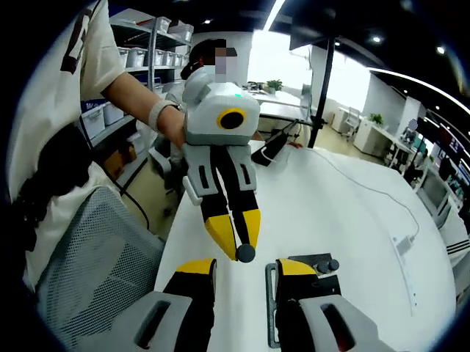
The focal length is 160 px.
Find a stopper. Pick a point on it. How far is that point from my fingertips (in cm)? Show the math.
Where the fingertips would meet: pixel (247, 257), depth ≈ 12.5 cm
Stopper: pixel (246, 253), depth ≈ 12.6 cm
Forward = object depth - fingertip depth = 12.6 - 12.5 = 0.1 cm
Right of the fingertips ≈ -0.1 cm
Down from the fingertips ≈ -0.3 cm
Straight-line distance = √(forward² + right² + down²) = √(0.1² + (-0.1)² + (-0.3)²) = 0.3 cm
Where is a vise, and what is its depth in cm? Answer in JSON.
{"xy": [308, 258], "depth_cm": 21.3}
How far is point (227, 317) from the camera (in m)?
0.17
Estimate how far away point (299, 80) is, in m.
3.15
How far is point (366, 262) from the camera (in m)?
0.23
